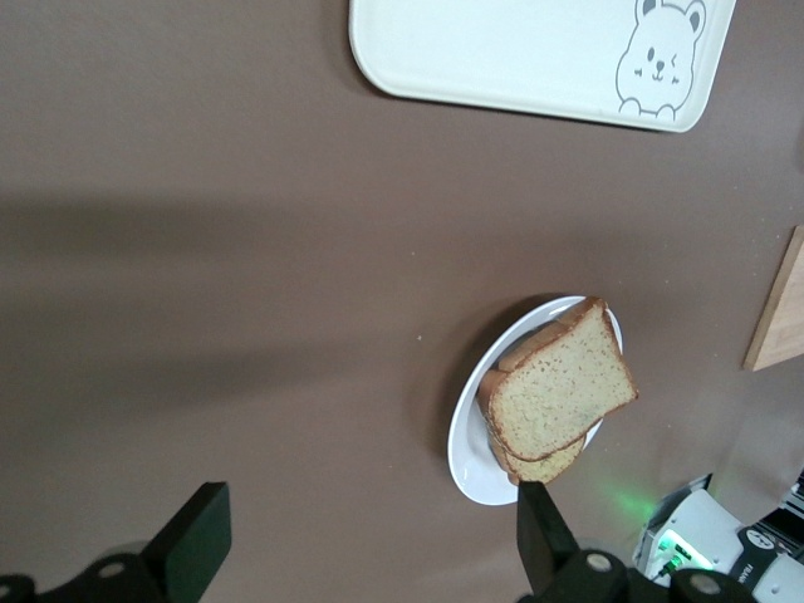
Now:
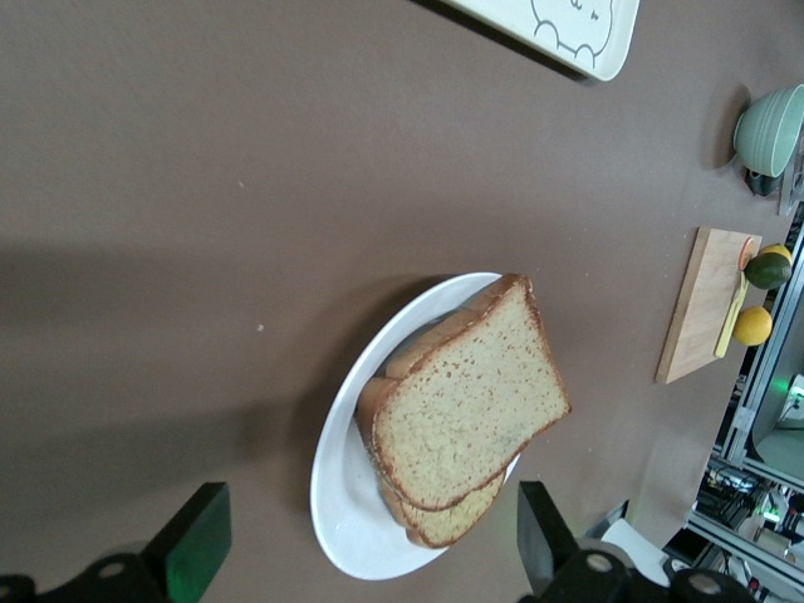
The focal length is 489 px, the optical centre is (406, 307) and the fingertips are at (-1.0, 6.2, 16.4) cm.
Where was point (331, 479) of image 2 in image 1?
[460, 435]
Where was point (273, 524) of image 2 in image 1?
[420, 463]
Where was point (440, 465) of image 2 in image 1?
[534, 431]
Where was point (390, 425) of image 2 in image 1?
[500, 402]
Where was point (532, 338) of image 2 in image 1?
[606, 344]
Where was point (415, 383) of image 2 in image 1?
[518, 375]
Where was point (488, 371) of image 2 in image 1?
[571, 367]
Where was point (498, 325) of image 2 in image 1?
[580, 335]
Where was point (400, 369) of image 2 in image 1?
[508, 365]
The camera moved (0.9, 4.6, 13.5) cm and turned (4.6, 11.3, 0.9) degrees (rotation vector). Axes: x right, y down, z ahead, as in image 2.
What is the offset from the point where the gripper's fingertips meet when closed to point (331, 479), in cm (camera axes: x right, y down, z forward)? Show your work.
Same point in image 1: (460, 435)
Lens distortion: small
With the camera's turn undone = (460, 435) rotated by (-4.6, -11.3, -0.9) degrees = (366, 478)
Shift in x = 366 - 331 = 35 px
Pixels from centre = 366 - 406 = -40 px
Depth = (focal length * move right - pixels from centre * move ahead) / shift = (489 * 0.9 - (-40) * 13.5) / 35 = (440.1 - (-540)) / 35 = 980.1 / 35 = 28.0 cm
Right of the camera = (x - centre x) * depth / focal length = (331 - 406) * 28.0 / 489 = -4.3 cm
Down from the camera = (y - centre y) * depth / focal length = (479 - 307) * 28.0 / 489 = 9.8 cm
Offset = (right, down, depth) - fingertips = (-4.3, 9.8, 28.0) - (-1.0, 6.2, 16.4) = (-3.3, 3.6, 11.6) cm
Between the fingers? no
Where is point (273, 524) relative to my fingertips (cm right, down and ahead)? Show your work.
Same point in image 1: (420, 463)
Lens distortion: small
With the camera's turn undone = (420, 463) rotated by (-4.6, -11.3, -0.9) degrees = (325, 511)
Shift in x = 325 - 273 = 52 px
Pixels from centre = 325 - 406 = -81 px
Depth = (focal length * move right - pixels from centre * move ahead) / shift = (489 * 0.9 - (-81) * 13.5) / 52 = (440.1 - (-1093.5)) / 52 = 1533.6 / 52 = 29.5 cm
Right of the camera ~ -8.1 cm
Down from the camera ~ 13.2 cm
Offset = (right, down, depth) - fingertips = (-8.1, 13.2, 29.5) - (-1.0, 6.2, 16.4) = (-7.1, 7.0, 13.1) cm
Between the fingers? no
